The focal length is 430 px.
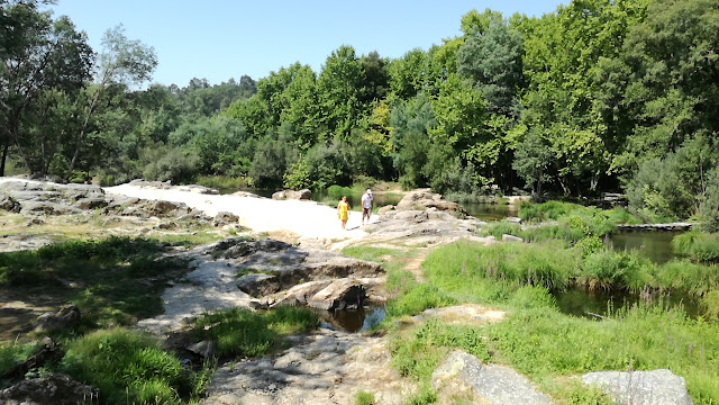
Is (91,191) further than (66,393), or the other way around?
(91,191)

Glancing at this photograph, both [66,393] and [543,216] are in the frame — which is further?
[543,216]

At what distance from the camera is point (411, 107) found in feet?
206

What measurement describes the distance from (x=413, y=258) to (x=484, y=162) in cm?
3827

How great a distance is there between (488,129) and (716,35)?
23.9 meters

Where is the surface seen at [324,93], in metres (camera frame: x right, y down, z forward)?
(-5.97, -18.29, 72.19)

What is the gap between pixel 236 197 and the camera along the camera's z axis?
37406 millimetres

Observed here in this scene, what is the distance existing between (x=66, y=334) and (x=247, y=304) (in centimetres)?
448

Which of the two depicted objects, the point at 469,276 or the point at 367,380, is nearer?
the point at 367,380

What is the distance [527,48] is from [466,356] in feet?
165

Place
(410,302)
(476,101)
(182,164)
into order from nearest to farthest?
(410,302)
(476,101)
(182,164)

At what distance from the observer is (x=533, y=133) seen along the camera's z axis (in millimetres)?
44375

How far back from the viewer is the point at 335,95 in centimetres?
7156

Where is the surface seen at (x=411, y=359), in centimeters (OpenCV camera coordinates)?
(87, 260, 710)

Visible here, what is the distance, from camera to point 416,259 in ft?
51.3

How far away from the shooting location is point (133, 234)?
19156 mm

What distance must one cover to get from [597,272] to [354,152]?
49580mm

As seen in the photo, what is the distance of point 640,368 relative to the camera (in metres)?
6.19

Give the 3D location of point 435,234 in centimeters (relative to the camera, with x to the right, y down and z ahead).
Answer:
(346, 146, 1953)

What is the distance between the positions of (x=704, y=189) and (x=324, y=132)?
5228cm

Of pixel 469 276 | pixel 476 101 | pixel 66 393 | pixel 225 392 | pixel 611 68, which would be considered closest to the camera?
pixel 66 393

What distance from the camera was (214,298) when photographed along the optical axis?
11312 millimetres

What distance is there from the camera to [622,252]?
49.7 feet
